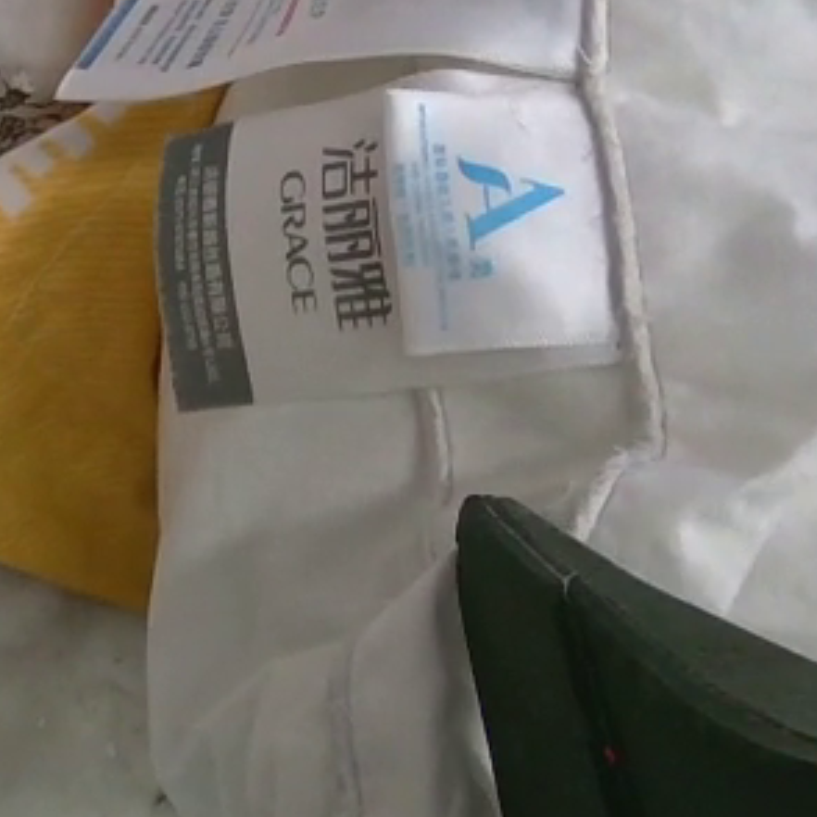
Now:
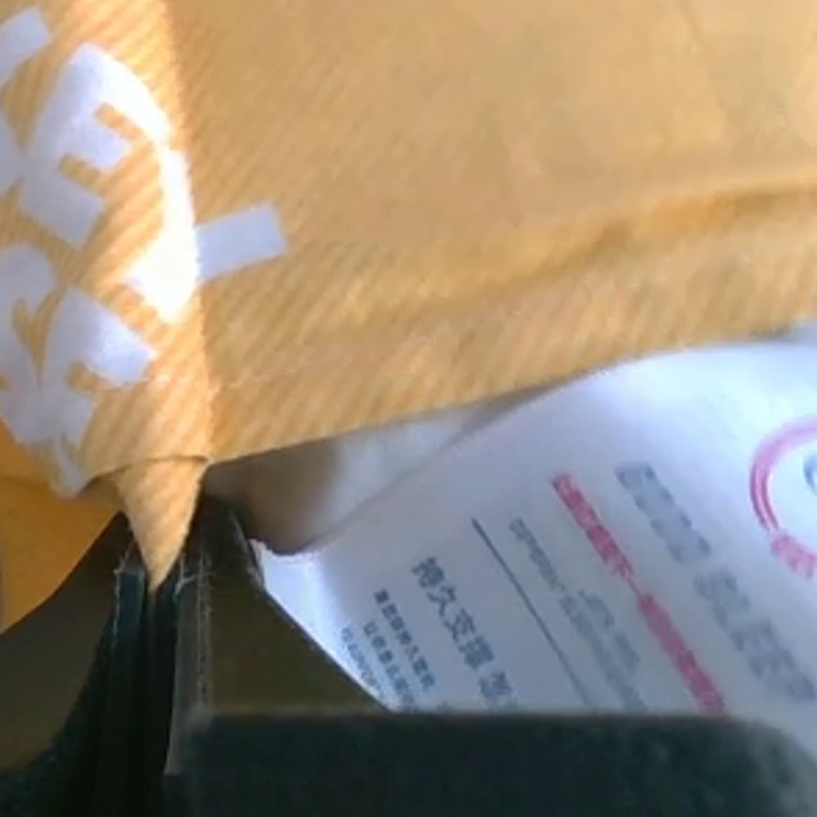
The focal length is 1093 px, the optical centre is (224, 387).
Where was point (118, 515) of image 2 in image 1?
moved
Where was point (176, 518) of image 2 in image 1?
moved
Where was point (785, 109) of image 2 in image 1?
out of view
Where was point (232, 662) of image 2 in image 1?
on the gripper
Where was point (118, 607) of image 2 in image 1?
on the gripper
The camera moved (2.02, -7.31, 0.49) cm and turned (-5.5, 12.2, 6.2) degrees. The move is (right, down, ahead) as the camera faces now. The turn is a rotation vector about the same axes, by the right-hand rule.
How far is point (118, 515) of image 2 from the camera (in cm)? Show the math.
In image 1: it moved, so can't triangulate
Estimated depth ≈ 13.0 cm
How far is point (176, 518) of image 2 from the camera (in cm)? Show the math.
In image 1: it moved, so can't triangulate
Estimated depth ≈ 12.5 cm
